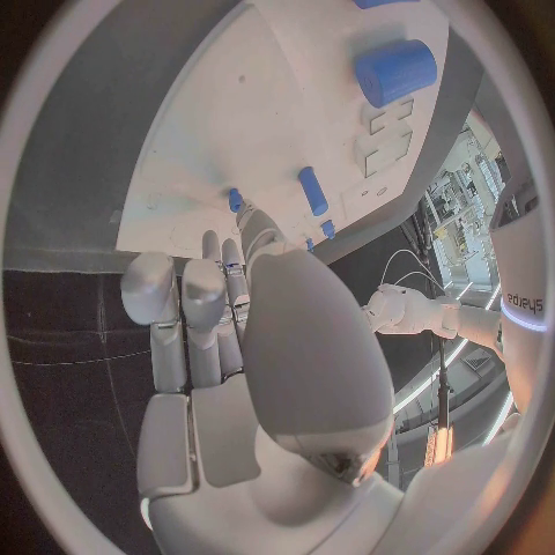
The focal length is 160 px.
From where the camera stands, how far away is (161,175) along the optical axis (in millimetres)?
96

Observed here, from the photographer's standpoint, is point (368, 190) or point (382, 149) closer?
point (382, 149)

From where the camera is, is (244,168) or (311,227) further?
(311,227)

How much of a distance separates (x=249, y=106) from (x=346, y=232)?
1.337ft

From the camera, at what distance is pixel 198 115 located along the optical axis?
7.3cm

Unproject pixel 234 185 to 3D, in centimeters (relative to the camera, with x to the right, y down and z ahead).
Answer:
(-3.7, -7.2, 14.1)

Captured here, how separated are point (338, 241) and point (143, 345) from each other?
2.838 ft

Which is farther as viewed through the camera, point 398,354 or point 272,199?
point 398,354

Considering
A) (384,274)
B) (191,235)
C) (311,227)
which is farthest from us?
(384,274)

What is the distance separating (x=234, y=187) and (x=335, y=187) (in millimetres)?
144

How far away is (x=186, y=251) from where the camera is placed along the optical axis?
21.2 centimetres

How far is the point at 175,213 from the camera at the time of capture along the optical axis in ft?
0.46

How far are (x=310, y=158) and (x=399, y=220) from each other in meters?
0.62

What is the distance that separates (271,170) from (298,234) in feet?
0.57

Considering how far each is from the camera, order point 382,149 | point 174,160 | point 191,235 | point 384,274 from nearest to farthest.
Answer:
point 174,160
point 382,149
point 191,235
point 384,274

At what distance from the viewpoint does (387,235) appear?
0.65 m

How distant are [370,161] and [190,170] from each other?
183 millimetres

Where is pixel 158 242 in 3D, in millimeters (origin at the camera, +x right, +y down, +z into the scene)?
(-143, -35, 165)

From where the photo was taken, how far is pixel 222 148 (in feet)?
0.34

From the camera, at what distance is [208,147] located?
0.10m

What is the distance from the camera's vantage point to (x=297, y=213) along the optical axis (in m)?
0.23

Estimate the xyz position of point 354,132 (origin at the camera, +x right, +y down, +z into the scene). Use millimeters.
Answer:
(84, -119, 120)

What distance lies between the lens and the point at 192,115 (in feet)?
0.23
